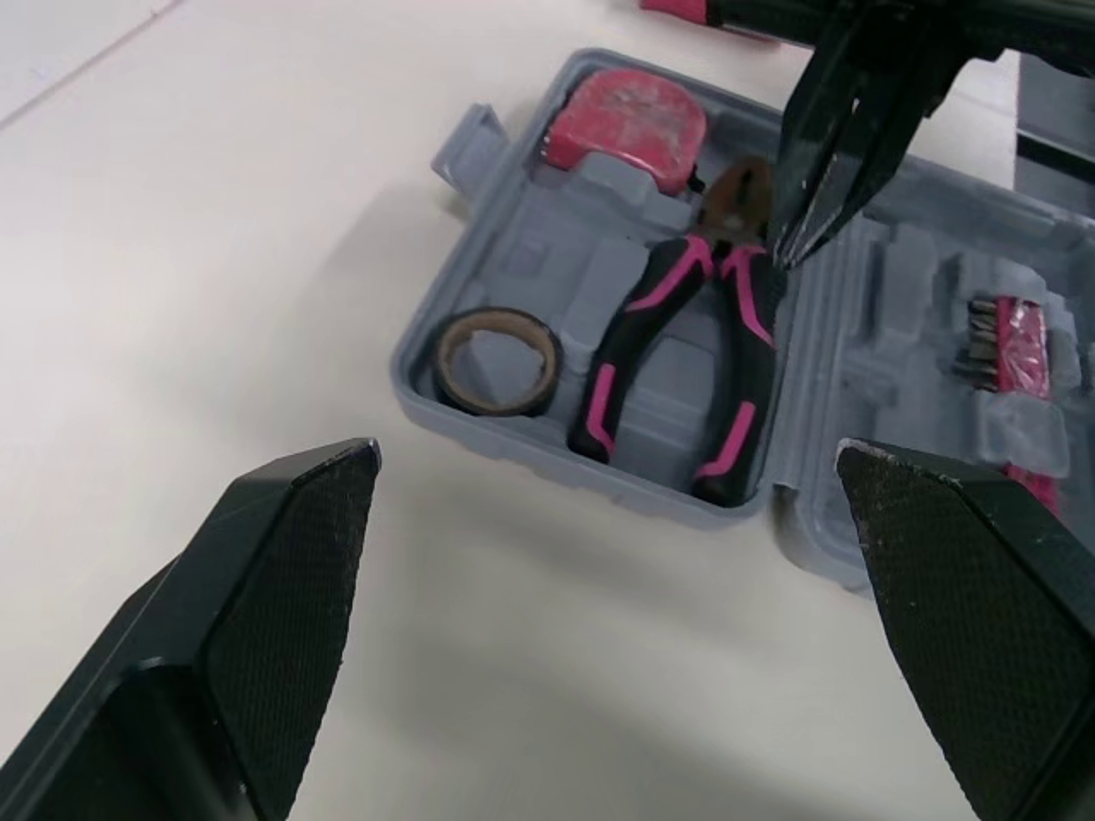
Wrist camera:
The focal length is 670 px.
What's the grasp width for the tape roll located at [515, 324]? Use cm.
Something like 4.1 centimeters.

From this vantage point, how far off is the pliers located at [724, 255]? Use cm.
Close to 25.2 centimeters.

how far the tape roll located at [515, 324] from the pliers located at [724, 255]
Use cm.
Around 8.6 centimeters, point to point.

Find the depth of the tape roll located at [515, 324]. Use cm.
The tape roll located at [515, 324] sits about 22.7 centimeters away.

